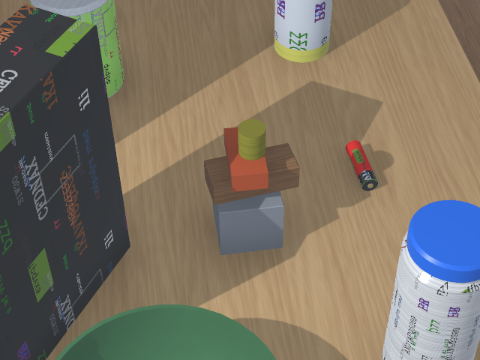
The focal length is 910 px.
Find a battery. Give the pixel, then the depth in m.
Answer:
(361, 166), 0.784 m

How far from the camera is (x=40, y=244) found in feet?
1.990

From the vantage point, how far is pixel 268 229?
719 millimetres

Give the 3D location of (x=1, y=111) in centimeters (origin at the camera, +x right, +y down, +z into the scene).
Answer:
(-13.8, -4.0, 52.6)

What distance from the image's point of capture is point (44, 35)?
1.890 feet

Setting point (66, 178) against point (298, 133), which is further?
point (298, 133)

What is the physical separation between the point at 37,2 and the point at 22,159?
285 millimetres

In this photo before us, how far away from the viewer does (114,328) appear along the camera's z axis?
62.0 cm

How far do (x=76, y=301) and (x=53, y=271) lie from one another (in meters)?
0.055

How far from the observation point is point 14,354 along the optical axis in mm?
620

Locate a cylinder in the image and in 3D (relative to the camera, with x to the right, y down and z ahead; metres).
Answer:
[251,139], at (0.009, -0.029, 0.666)

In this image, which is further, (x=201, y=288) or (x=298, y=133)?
(x=298, y=133)

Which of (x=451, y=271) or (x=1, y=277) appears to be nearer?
(x=451, y=271)

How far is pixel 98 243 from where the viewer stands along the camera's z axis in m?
0.685

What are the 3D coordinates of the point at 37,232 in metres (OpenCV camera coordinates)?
(-0.133, 0.035, 0.597)

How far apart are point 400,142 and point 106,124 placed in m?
0.303

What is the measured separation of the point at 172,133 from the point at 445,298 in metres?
0.360

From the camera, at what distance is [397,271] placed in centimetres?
58.1

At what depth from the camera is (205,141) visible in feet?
2.718
